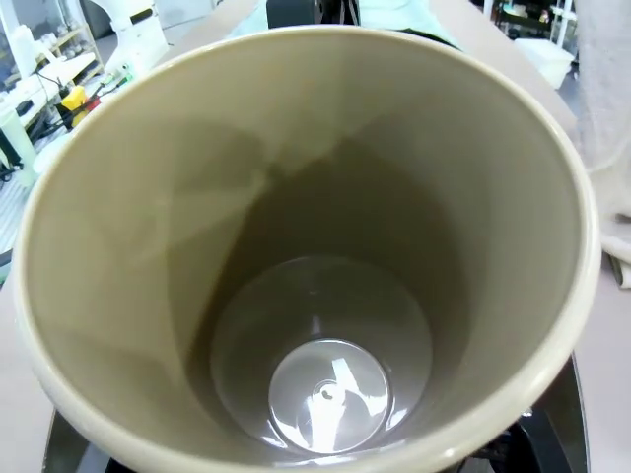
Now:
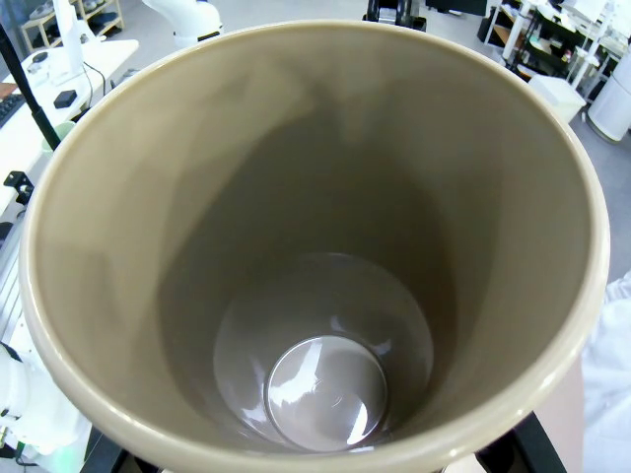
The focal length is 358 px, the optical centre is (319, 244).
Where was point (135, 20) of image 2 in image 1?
hidden
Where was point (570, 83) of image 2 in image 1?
[554, 42]
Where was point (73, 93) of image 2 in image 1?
[29, 102]
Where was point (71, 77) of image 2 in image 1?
[30, 94]
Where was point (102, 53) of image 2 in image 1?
[60, 69]
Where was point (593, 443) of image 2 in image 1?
out of view
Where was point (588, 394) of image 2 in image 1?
out of view
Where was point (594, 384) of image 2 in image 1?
out of view
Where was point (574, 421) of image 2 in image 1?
out of view
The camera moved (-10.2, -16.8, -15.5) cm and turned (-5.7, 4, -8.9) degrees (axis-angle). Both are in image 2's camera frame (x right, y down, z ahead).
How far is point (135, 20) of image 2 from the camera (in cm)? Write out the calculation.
In image 1: hidden, so can't triangulate
Depth ≈ 270.6 cm
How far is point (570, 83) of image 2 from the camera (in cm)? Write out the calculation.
In image 1: (554, 42)
Lens distortion: too large to triangulate
Depth ≈ 222.3 cm
